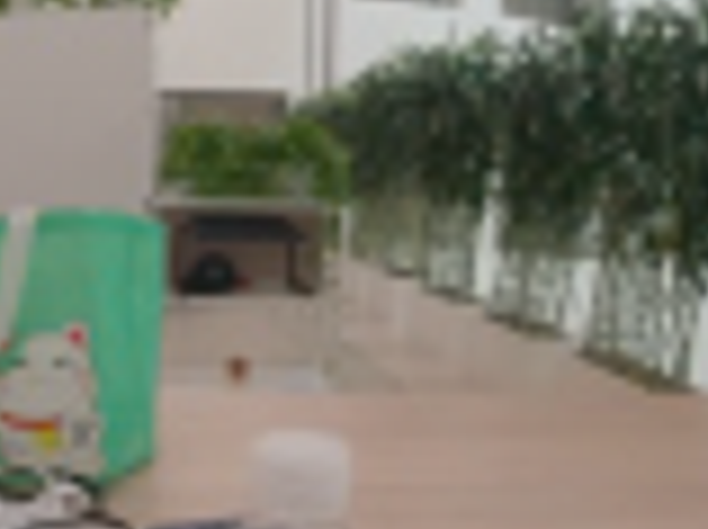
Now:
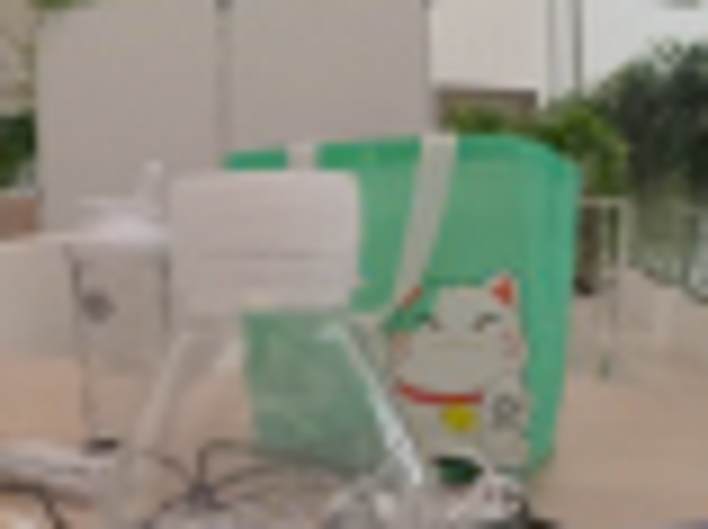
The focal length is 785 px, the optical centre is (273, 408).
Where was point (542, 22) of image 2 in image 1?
[297, 24]
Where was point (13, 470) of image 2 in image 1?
out of view
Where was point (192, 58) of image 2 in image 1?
out of view
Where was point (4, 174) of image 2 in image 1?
out of view
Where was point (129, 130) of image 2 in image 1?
out of view
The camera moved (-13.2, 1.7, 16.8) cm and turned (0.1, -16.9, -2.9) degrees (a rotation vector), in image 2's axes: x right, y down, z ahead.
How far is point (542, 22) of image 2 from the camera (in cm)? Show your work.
Same point in image 1: (297, 24)
Lens distortion: too large to triangulate
Estimated depth ≈ 603.7 cm
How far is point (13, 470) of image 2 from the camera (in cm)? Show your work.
Same point in image 1: out of view, so can't triangulate
Estimated depth ≈ 58.7 cm
